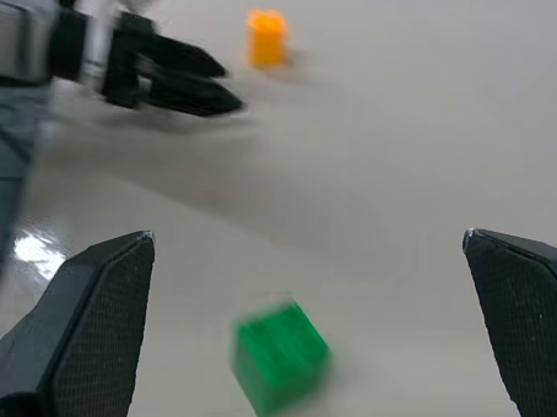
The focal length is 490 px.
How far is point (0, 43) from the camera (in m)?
0.321
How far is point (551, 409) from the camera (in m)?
0.073
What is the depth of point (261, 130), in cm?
37.2
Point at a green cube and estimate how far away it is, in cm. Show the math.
Location: (282, 356)
Opposite edges: (236, 379), (317, 332)
Size in pixels = √((317 − 236)² + (379 − 332)²) = 94 px
Actual size ≈ 4.2 cm
Distance from the camera = focal length × actual size ÷ size in pixels = 490 × 4.2 ÷ 94 = 21.9 cm
